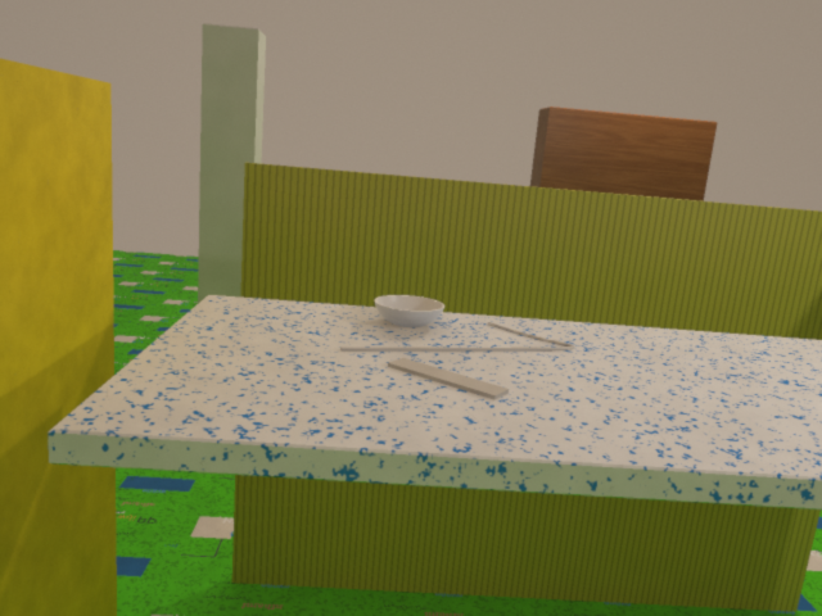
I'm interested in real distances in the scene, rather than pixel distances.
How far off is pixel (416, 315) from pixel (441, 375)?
0.190 metres.
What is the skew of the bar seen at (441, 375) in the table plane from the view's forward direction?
55 deg.
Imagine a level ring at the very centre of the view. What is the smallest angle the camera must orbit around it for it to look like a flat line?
13 deg.
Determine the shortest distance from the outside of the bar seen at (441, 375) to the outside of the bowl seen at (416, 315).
0.133 metres.
